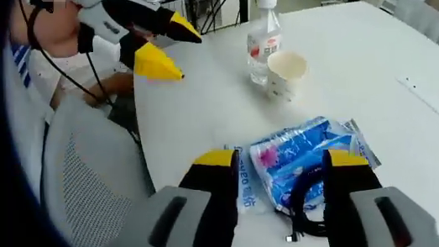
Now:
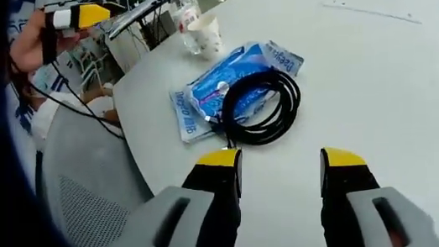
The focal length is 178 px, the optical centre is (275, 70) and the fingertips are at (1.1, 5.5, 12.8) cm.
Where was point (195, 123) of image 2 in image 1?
[254, 194]
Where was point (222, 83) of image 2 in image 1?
[300, 168]
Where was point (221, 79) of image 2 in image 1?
[301, 162]
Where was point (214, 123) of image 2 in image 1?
[285, 213]
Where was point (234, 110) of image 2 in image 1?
[303, 198]
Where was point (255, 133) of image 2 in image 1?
[318, 226]
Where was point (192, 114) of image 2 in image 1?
[251, 182]
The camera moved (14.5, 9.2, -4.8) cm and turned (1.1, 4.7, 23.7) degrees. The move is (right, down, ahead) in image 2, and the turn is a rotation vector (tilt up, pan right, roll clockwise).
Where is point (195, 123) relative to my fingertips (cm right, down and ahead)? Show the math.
In image 1: (254, 194)
Lens distortion: too large to triangulate
Estimated depth ~ 23.4 cm
Right of the camera ~ -11.6 cm
Down from the camera ~ 7.7 cm
From the fingertips = (right, down, depth) - fingertips = (-11.6, 7.7, 23.4) - (1.1, 5.5, 12.8) = (-12.7, 2.2, 10.6) cm
Between the fingers? no
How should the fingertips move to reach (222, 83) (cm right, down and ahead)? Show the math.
In image 1: (300, 168)
Lens distortion: too large to triangulate
Estimated depth ~ 25.5 cm
Right of the camera ~ -7.9 cm
Down from the camera ~ 1.9 cm
From the fingertips = (right, down, depth) - fingertips = (-7.9, 1.9, 25.5) - (1.1, 5.5, 12.8) = (-9.0, -3.6, 12.7) cm
Between the fingers? no
